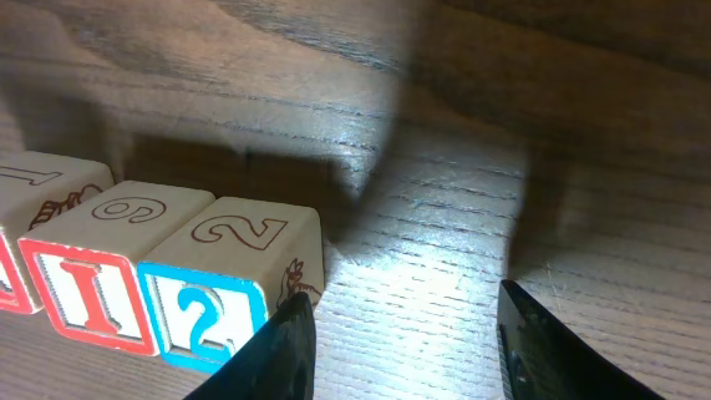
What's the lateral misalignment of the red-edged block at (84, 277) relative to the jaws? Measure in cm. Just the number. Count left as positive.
6.8
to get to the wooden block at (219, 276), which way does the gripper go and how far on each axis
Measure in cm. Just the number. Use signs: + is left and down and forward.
[3.4, -2.0, -0.8]
